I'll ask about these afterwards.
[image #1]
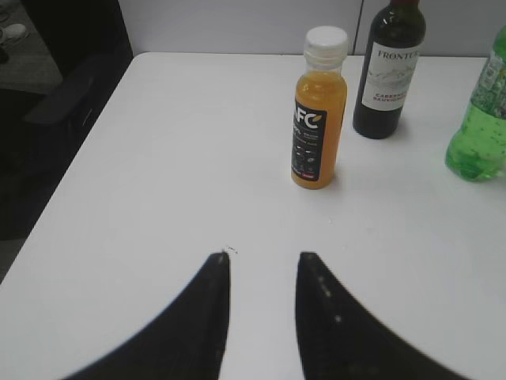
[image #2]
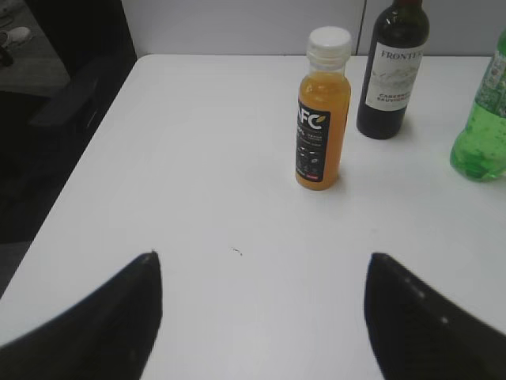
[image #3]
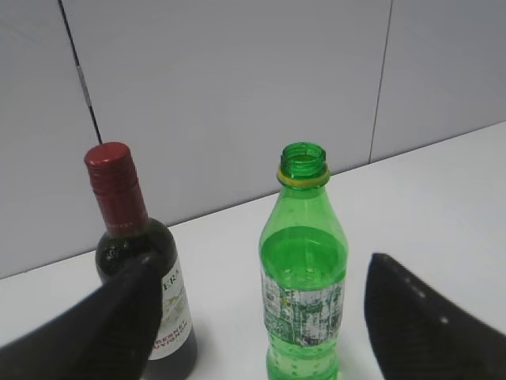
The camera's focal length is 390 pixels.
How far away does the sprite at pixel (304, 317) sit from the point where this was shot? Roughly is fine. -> ~11in
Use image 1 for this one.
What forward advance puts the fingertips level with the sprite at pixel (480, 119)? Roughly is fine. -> ~12in
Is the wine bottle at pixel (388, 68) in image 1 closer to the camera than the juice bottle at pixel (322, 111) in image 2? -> no
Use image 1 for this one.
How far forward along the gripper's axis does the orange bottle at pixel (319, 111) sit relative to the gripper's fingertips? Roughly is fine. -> ~11in
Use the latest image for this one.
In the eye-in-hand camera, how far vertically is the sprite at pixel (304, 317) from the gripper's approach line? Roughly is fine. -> down by 4in
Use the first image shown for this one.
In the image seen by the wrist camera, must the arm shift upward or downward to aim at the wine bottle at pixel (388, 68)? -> up
